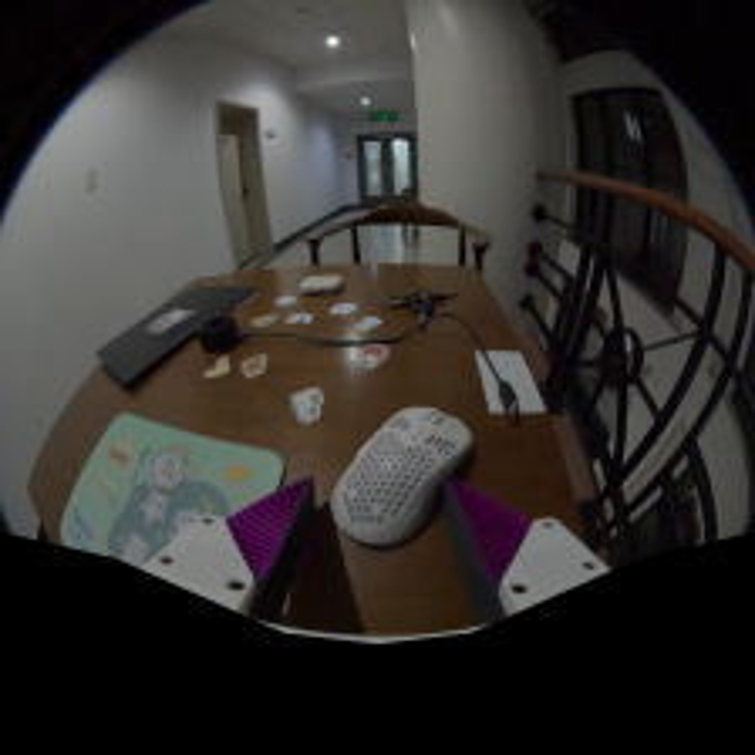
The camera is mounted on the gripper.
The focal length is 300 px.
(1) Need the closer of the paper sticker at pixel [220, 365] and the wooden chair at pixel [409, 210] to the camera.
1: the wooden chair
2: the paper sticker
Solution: 2
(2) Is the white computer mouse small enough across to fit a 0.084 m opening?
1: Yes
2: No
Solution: 1
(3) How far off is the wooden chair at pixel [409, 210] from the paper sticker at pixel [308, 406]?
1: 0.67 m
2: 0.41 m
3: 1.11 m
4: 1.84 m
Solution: 3
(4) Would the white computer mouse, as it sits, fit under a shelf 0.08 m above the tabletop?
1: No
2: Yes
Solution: 2
